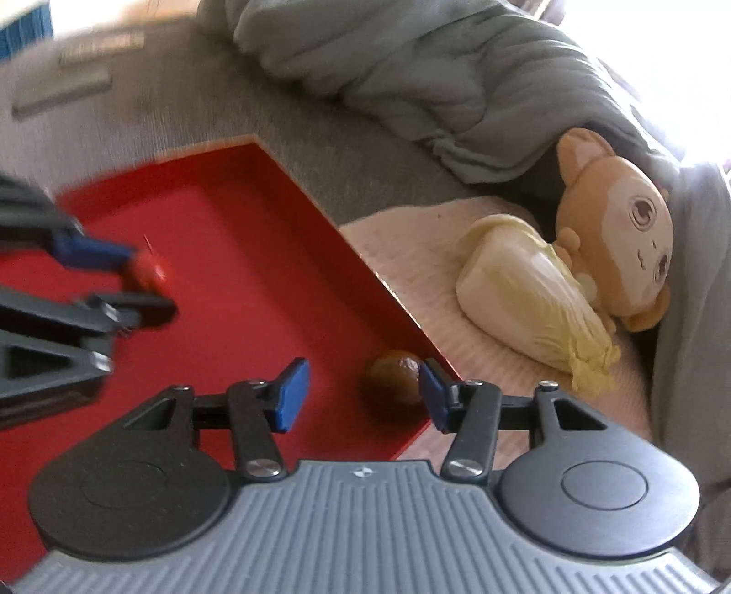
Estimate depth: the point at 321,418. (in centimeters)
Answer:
Approximately 17.9 centimeters.
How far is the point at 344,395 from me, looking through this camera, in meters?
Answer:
Maybe 0.192 meters.
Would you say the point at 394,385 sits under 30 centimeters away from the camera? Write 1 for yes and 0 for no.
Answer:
1
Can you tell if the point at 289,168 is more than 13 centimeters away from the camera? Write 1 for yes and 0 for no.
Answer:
1
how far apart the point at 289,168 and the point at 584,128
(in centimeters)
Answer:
Straight line: 31.8 centimeters.
